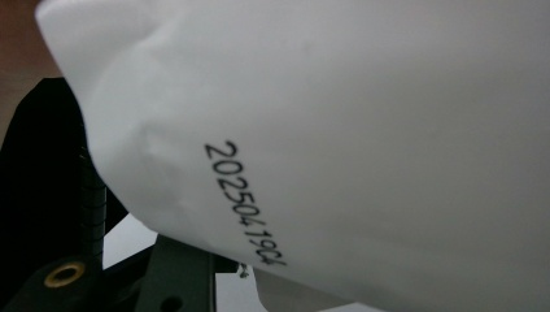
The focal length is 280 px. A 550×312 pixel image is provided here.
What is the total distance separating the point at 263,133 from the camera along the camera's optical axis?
5.2cm

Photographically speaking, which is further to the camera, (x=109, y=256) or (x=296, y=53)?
(x=109, y=256)

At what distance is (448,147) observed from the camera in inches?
1.78

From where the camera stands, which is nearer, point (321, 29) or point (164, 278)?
point (321, 29)

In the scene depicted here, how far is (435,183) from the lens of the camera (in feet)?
0.16

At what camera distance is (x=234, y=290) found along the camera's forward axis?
21.4cm

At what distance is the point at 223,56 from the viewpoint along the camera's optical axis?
0.164 feet

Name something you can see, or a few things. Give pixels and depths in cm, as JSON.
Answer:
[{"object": "pouch", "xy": [337, 130], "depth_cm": 4.9}]

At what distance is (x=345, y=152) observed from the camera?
5.0 cm

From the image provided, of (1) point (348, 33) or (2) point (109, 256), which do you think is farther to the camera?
(2) point (109, 256)

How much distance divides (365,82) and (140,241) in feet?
1.14

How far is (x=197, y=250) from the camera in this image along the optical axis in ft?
0.25

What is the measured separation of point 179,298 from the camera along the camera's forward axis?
0.06m

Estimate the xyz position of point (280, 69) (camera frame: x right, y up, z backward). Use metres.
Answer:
(0.001, 0.015, -0.048)

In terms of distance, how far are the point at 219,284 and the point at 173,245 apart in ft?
0.55

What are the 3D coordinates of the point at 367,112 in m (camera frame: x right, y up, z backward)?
(0.015, 0.007, -0.046)
